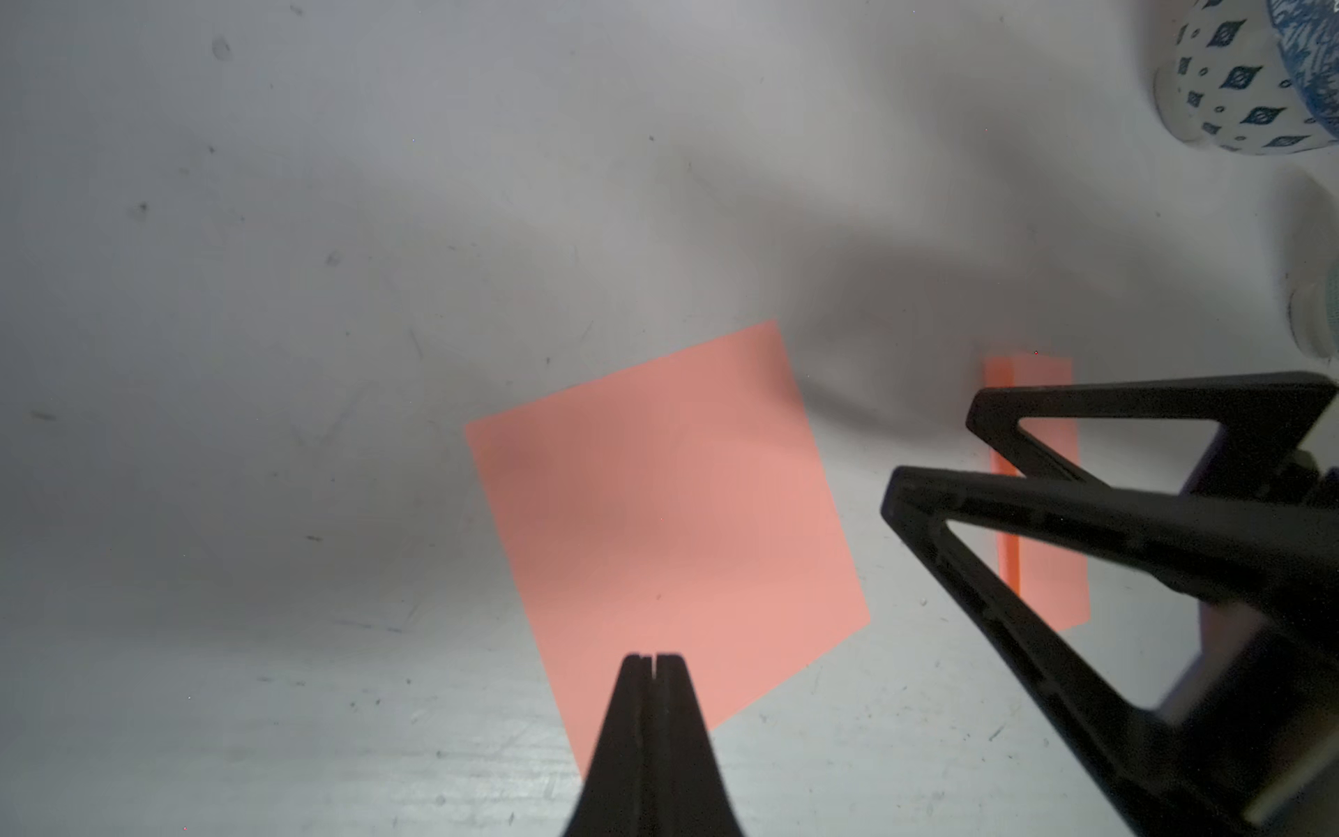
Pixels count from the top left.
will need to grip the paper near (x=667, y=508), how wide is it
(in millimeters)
115 mm
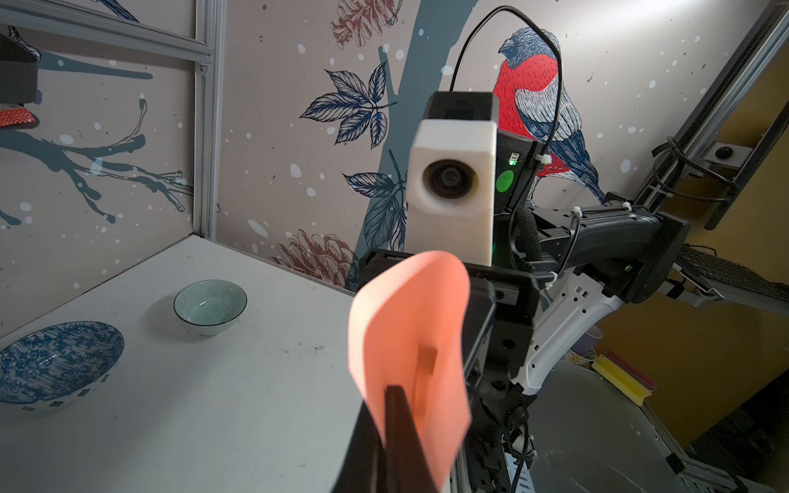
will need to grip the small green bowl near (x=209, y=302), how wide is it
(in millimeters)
99 mm
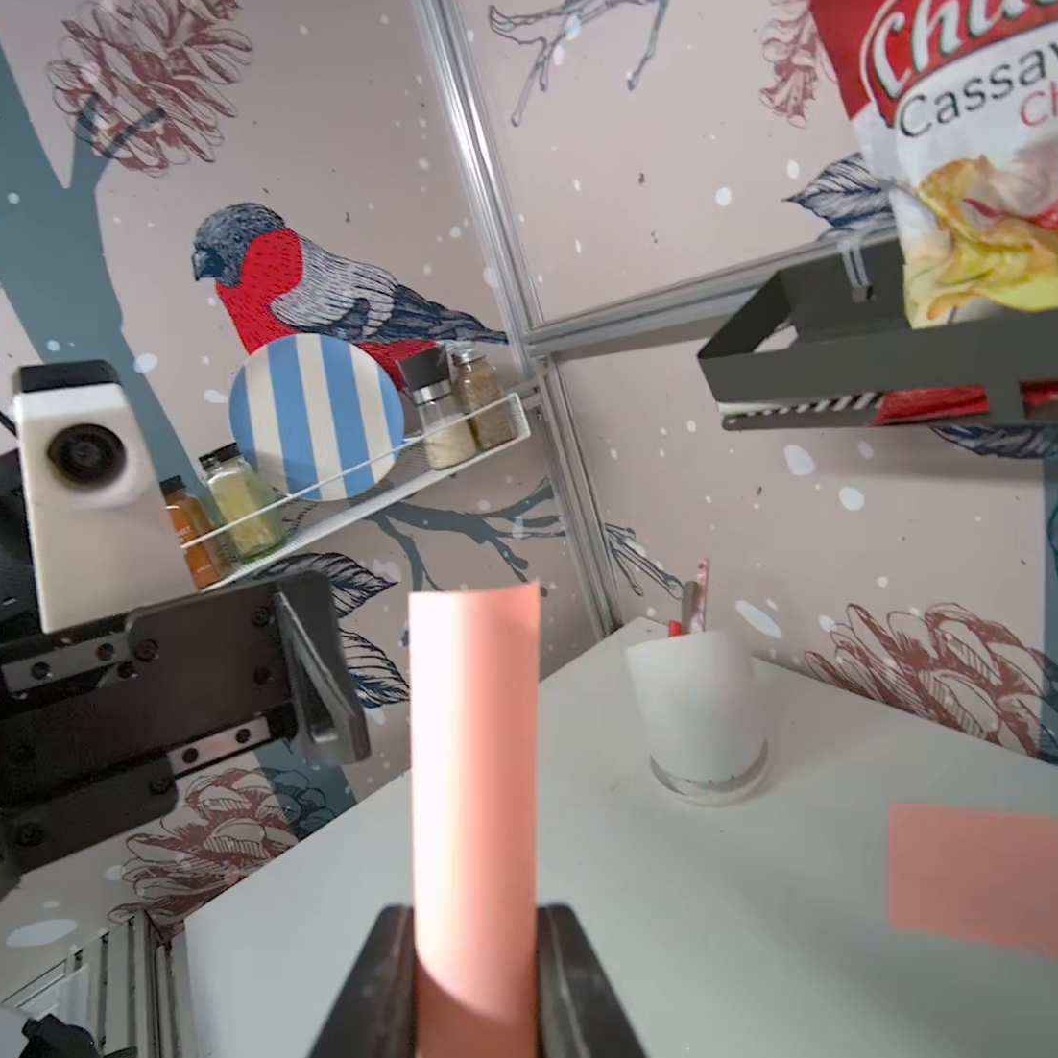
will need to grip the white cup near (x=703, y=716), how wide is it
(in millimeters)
104 mm
